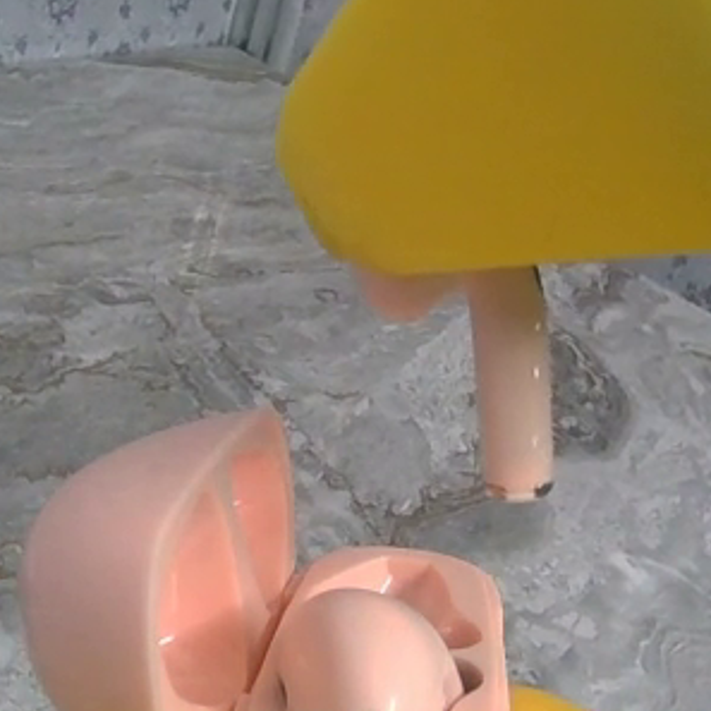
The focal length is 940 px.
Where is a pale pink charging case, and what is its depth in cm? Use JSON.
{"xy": [159, 592], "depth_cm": 5.9}
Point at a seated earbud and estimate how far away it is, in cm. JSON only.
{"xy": [367, 666], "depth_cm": 6.4}
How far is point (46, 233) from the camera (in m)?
0.43
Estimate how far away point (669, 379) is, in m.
0.51
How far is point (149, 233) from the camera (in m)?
0.46
